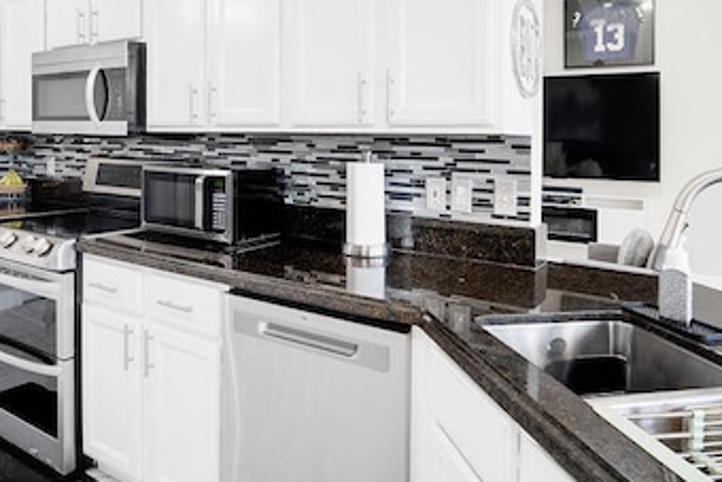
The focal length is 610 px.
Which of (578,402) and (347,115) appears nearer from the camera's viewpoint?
(578,402)

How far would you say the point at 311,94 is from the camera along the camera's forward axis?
2319 millimetres

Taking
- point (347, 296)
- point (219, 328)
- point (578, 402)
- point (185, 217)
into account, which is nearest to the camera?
point (578, 402)

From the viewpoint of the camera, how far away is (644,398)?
1161 mm

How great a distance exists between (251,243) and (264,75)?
69 cm

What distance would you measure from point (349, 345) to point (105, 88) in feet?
6.37

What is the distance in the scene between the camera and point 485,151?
231 cm

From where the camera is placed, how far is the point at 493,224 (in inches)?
89.7

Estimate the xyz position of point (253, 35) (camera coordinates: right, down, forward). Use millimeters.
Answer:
(-448, -859, 2436)

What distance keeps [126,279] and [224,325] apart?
55cm

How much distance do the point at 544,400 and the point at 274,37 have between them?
180 cm

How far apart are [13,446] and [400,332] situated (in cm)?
211

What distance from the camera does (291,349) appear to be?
1865 mm

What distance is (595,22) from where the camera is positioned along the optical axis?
17.4 feet

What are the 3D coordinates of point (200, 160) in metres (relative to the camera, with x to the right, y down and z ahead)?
(-0.84, -0.43, 3.13)

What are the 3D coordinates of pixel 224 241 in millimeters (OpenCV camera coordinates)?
(-536, -8, 2363)

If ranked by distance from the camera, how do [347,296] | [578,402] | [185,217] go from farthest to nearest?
[185,217] > [347,296] > [578,402]

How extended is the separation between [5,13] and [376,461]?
3.32 m

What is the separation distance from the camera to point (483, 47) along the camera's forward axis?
1.95 m

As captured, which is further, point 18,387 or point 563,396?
point 18,387

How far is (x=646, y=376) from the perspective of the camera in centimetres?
158

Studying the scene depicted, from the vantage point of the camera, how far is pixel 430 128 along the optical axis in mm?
2081

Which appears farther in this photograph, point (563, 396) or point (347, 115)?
point (347, 115)
